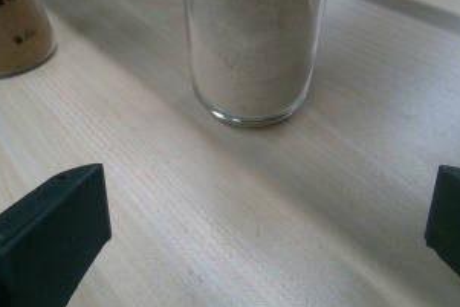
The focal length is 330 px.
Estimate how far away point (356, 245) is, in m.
0.133
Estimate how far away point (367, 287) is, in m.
0.122
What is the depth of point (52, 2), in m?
0.266
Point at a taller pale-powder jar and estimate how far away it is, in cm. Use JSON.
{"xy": [254, 43], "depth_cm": 14.4}
